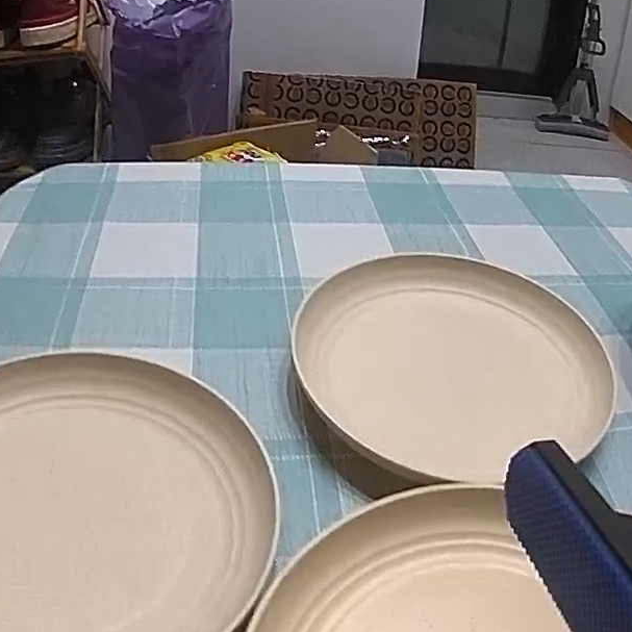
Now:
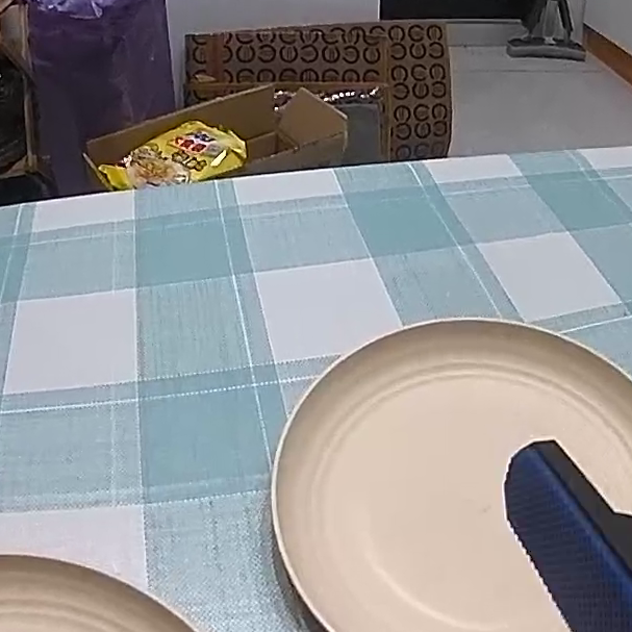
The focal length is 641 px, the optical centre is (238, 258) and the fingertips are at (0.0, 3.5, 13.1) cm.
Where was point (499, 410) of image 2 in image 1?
[466, 319]
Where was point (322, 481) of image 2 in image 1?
[328, 350]
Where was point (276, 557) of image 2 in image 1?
[294, 390]
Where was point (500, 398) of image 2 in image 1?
[467, 311]
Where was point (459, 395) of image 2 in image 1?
[437, 305]
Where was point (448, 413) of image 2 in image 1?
[426, 318]
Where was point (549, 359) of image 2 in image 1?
[508, 292]
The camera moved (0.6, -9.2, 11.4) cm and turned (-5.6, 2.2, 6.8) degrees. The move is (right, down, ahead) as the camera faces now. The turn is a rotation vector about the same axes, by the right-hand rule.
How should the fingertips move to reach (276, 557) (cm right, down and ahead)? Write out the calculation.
Match in image 1: (294, 390)
Lens distortion: too large to triangulate
Depth by eye ≈ 25.5 cm
Right of the camera ≈ 1.6 cm
Down from the camera ≈ 12.9 cm
Offset = (right, down, depth) - fingertips = (1.6, 12.9, 25.5) - (0.0, 3.5, 13.1) = (1.6, 9.4, 12.4) cm
Between the fingers? no
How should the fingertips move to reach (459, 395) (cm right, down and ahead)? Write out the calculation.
Match in image 1: (437, 305)
Lens distortion: large, but it mostly cancels out here
Corrected for the turn = (437, 305) rotated by (5.6, -2.2, -6.8) degrees = (411, 220)
Parallax in y = 220 - 395 = -175 px
Pixels from centre = 220 - 258 = -38 px
Depth = (focal length × move down - pixels from centre × move ahead) / parallax = (641 × (-9.2) - (-38) × 11.4) / (-175) = (-5897.2 - (-433.2)) / (-175) = -5464 / (-175) = 31.2 cm
Right of the camera ≈ 11.4 cm
Down from the camera ≈ 7.1 cm
Offset = (right, down, depth) - fingertips = (11.4, 7.1, 31.2) - (0.0, 3.5, 13.1) = (11.4, 3.6, 18.1) cm
Between the fingers? no
